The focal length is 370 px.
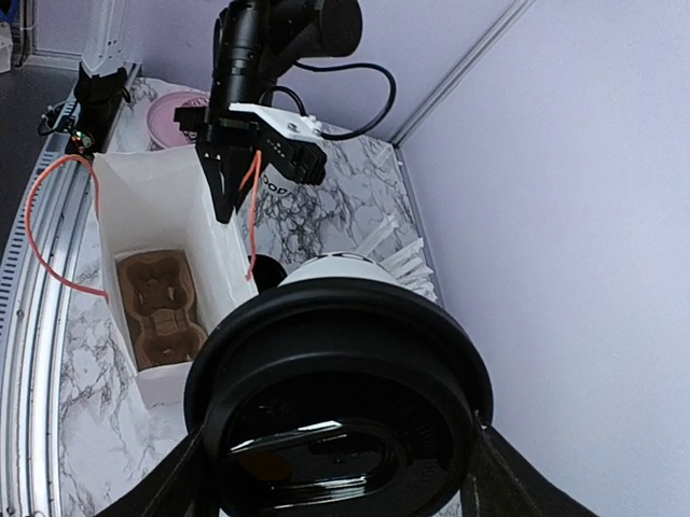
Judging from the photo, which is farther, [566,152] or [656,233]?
[566,152]

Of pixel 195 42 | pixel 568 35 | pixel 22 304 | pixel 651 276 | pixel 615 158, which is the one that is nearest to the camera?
pixel 22 304

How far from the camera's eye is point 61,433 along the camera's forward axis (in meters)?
0.352

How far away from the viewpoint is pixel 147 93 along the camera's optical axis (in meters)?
0.684

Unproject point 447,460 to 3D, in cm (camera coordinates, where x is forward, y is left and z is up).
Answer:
(8.1, -2.8, -5.1)

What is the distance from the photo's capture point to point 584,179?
0.555m

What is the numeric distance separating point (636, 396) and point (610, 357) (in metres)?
0.082

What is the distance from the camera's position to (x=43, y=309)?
0.412 meters

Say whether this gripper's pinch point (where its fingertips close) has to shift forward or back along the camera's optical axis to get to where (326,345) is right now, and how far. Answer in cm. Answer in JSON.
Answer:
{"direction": "back", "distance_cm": 1.8}

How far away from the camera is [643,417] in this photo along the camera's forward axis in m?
0.396

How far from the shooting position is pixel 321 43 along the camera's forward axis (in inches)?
9.34

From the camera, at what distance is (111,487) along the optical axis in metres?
0.352

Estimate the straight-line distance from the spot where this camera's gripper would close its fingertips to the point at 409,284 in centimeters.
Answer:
40.4

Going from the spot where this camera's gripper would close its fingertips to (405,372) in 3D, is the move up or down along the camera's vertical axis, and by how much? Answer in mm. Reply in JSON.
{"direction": "up", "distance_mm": 28}

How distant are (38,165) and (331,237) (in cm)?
58.2

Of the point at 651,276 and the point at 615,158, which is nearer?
the point at 651,276

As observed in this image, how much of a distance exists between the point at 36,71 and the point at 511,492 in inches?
38.36

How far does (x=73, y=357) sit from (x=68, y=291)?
0.099 meters

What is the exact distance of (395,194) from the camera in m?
0.913

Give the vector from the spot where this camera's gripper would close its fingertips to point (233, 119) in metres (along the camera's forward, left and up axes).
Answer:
(0.180, 0.083, 0.160)

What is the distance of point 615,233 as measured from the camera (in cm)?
49.7

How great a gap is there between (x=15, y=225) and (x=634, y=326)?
985 mm

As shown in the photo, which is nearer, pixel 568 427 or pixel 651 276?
pixel 651 276

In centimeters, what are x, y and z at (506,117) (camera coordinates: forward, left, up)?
(72.6, -37.6, 30.5)

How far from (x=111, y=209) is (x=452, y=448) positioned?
404 millimetres

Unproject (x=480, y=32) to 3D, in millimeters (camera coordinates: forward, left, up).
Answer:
(769, -361, 560)

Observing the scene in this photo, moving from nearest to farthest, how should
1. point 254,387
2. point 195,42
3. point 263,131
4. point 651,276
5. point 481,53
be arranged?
point 254,387 → point 263,131 → point 651,276 → point 195,42 → point 481,53
